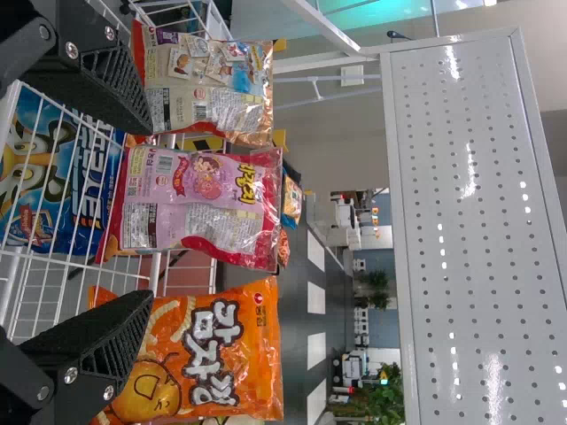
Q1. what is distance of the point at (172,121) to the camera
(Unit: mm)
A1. 470 mm

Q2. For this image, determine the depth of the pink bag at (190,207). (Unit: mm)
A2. 430 mm

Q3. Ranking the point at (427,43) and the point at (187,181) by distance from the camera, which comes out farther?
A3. the point at (427,43)

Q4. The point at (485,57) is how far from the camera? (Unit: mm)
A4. 475 mm

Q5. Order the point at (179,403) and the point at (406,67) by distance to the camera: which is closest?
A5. the point at (179,403)

